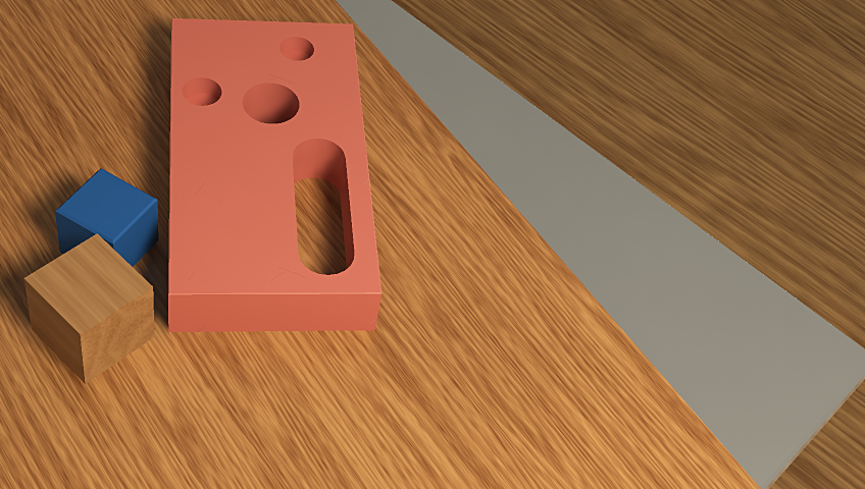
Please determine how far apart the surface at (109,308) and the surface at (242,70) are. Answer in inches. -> About 7.5 inches.
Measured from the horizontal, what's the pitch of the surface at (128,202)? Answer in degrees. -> About 0°.
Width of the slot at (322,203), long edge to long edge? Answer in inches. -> About 1.2 inches.
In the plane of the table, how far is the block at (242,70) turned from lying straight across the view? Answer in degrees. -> About 84°.
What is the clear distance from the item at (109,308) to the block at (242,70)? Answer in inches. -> About 0.3 inches.
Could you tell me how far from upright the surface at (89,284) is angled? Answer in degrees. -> About 90°.
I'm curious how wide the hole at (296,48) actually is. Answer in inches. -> About 0.8 inches.
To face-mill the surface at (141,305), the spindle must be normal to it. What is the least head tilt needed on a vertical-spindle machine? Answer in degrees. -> About 90°.
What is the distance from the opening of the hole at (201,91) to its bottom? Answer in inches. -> About 0.5 inches.
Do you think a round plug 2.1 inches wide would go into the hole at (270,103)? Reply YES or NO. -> NO.
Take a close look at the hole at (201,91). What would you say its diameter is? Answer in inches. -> About 0.9 inches.
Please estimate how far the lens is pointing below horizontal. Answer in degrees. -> About 51°.
